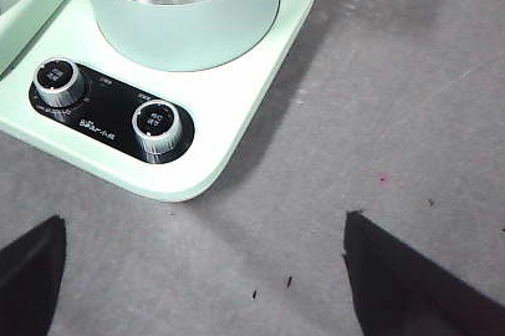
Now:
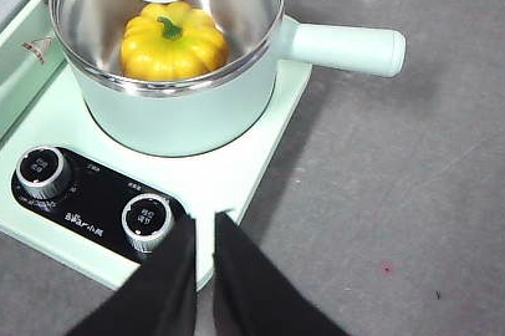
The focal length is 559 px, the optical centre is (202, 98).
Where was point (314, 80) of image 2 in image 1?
[317, 10]
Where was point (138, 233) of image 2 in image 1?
[148, 134]
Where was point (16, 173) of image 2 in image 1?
[34, 82]
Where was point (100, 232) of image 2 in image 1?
[112, 136]
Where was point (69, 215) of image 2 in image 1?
[82, 122]
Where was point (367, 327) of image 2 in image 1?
hidden
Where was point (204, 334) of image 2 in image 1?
[209, 234]
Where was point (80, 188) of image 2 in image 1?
[93, 98]
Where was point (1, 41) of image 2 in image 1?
out of view
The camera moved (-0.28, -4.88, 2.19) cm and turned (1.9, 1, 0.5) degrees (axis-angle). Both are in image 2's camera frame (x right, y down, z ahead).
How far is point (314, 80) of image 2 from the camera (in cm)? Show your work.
In image 1: (317, 10)
Lens distortion: small
With the camera's turn undone = (317, 10) rotated by (-1.9, -1, -0.5) degrees = (306, 28)
Parallax in y = 28 − 80 = -52 px
Pixels from centre = 28 − 98 = -70 px
Depth = (focal length × move down − pixels from centre × move ahead) / parallax = (559 × (-4.88) − (-70) × 2.19) / (-52) = (-2727.92 − (-153.3)) / (-52) = -2574.62 / (-52) = 49.5 cm
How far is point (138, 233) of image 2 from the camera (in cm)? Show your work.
In image 1: (148, 134)
Lens distortion: small
With the camera's turn undone = (148, 134) rotated by (-1.9, -1, -0.5) degrees = (138, 153)
Parallax in y = 153 − 233 = -80 px
Pixels from centre = 153 − 98 = 55 px
Depth = (focal length × move down − pixels from centre × move ahead) / parallax = (559 × (-4.88) − 55 × 2.19) / (-80) = (-2727.92 − 120.45) / (-80) = -2848.37 / (-80) = 35.6 cm
